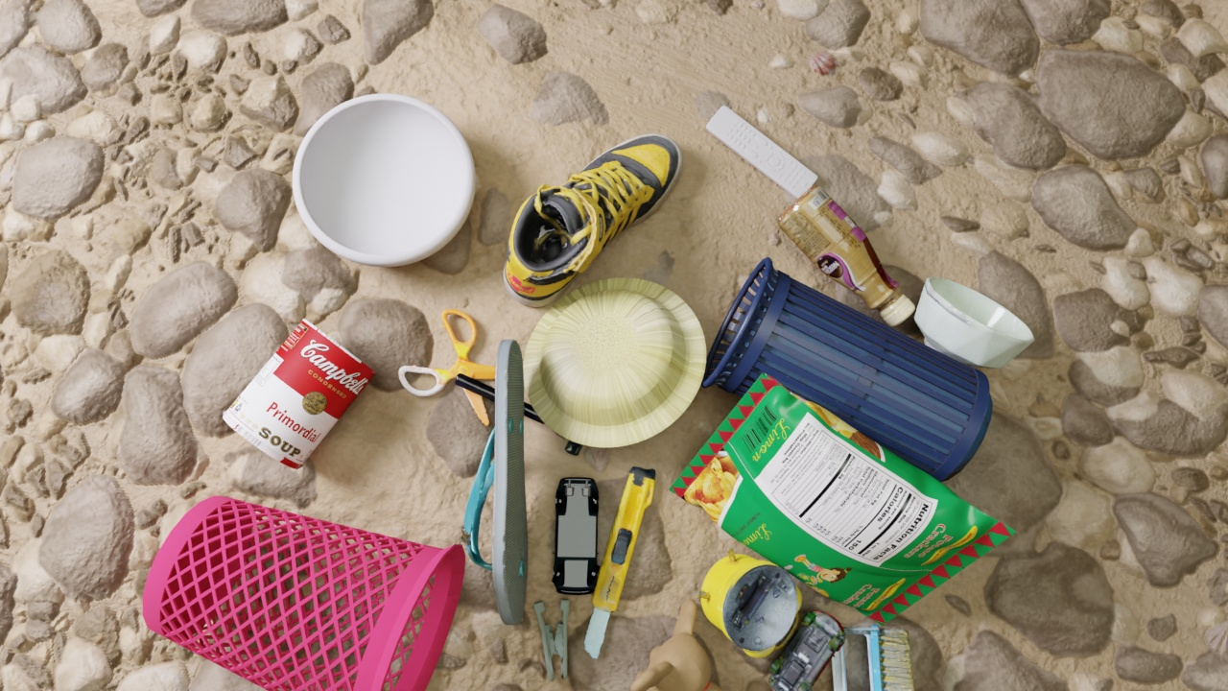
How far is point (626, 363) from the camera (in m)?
0.84
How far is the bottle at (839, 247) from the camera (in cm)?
91.6
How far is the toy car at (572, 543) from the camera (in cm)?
85.9
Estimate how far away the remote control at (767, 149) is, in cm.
95.3
